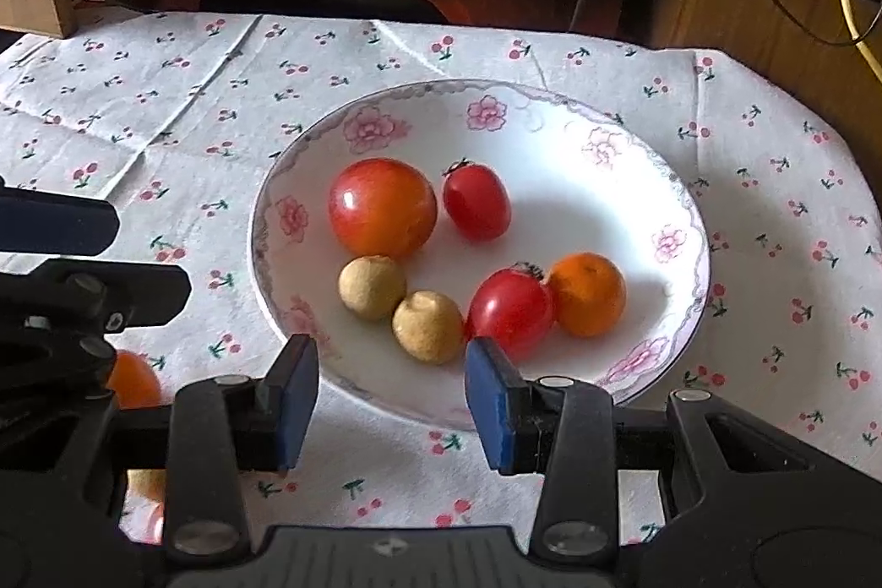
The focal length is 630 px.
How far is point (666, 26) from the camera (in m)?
0.38
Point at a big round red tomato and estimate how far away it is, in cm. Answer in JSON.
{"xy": [381, 208], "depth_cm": 23.7}
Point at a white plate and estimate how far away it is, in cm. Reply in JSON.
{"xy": [672, 243], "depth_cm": 24.4}
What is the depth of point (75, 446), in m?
0.07
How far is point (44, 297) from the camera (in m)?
0.11
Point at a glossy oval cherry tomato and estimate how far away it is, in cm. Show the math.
Pixel: (510, 307)
Opposite edges: (476, 292), (548, 330)
Apparent size = √((548 − 476)² + (330 − 292)²) = 81 px
Real size ≈ 2.9 cm
Distance = focal length × real size / apparent size = 630 × 2.9 / 81 = 22.6 cm
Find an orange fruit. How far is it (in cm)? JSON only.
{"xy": [133, 378], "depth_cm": 20.2}
